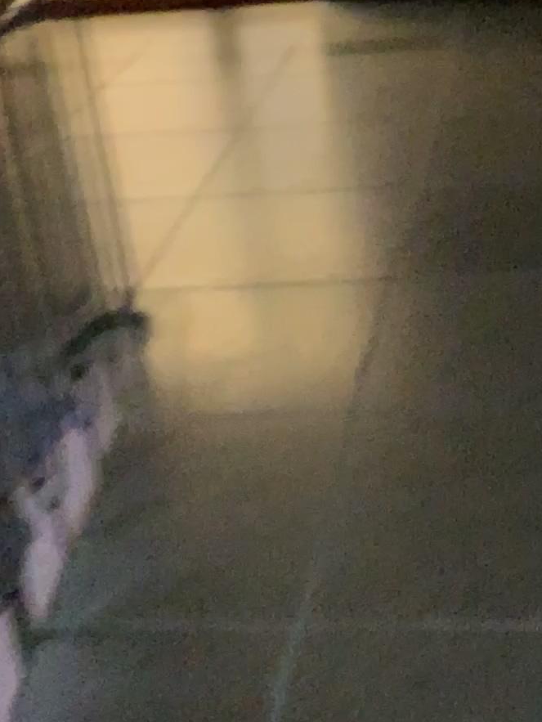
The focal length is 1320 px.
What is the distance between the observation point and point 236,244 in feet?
12.1

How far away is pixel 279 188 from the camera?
13.3ft

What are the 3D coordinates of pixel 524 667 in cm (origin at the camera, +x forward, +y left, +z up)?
(200, -38, -46)

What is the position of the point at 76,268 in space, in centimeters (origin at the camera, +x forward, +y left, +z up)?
(317, 46, 22)

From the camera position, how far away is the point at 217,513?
250 centimetres

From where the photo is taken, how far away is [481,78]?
192 inches

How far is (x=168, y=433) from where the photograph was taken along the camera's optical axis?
2.80 m

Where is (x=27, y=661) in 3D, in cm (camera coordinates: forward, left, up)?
(220, 40, -49)

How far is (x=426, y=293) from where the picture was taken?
10.6 ft

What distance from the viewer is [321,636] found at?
7.00 ft

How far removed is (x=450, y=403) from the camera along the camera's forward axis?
274 cm

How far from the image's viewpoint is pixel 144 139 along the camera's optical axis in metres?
4.67
